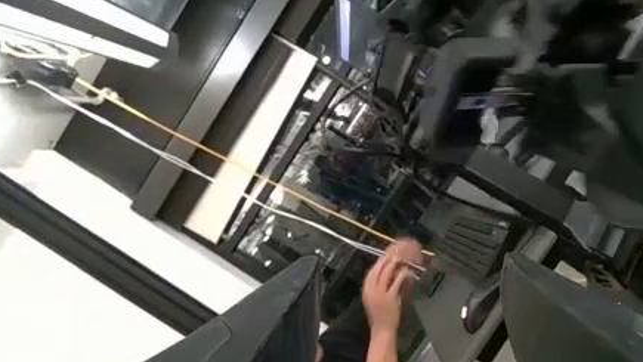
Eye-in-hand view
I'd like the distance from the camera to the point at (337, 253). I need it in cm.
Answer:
approx. 361.8 centimetres
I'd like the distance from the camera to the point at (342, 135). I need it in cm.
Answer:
approx. 351.4 centimetres
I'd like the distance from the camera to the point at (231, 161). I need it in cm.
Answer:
approx. 352.2 centimetres
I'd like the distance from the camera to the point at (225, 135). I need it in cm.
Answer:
approx. 350.5 centimetres
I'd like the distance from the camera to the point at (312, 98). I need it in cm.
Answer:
approx. 347.8 centimetres
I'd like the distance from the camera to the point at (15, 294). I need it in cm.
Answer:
approx. 325.8 centimetres
